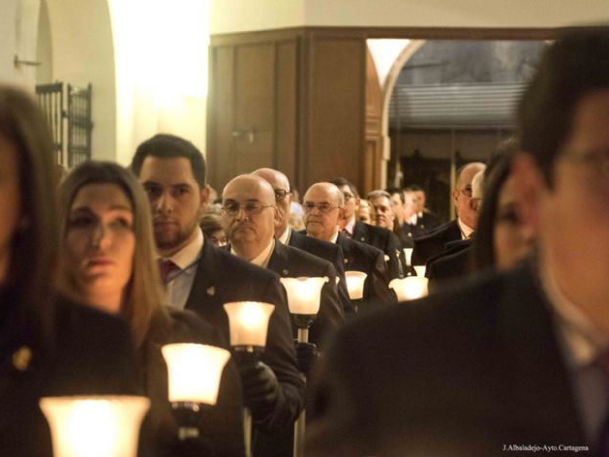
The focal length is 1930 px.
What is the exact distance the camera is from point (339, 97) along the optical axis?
24.6 m

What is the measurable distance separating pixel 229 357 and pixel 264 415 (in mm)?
888

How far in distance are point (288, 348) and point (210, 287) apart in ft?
1.70

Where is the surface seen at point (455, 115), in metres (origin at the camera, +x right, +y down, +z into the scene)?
(3.26, -2.43, 41.59)

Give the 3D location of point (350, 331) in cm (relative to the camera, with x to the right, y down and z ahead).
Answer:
(6, 14, 266)

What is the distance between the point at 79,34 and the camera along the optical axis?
22.1m

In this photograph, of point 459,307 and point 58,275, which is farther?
point 58,275

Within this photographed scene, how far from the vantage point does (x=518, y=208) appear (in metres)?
2.69

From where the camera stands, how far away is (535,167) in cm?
252

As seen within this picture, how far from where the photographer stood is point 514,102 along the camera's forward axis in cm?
278

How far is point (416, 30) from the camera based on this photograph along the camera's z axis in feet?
77.7

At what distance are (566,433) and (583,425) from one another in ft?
0.08

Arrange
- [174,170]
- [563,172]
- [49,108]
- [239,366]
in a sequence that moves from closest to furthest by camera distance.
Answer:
1. [563,172]
2. [239,366]
3. [174,170]
4. [49,108]

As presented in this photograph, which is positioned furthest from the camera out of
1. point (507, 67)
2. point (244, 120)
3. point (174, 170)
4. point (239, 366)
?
point (507, 67)

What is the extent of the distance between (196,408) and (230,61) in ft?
65.8

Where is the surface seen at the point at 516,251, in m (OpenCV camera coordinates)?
(0.52, 0.06, 4.76)

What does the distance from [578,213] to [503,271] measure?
361mm

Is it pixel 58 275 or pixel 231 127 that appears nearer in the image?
pixel 58 275

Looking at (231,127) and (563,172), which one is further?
(231,127)

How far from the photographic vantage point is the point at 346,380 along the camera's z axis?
2620 mm

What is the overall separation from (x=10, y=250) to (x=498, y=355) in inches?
43.5

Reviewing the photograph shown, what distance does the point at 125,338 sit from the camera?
3376 mm

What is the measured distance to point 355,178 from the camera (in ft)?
80.9
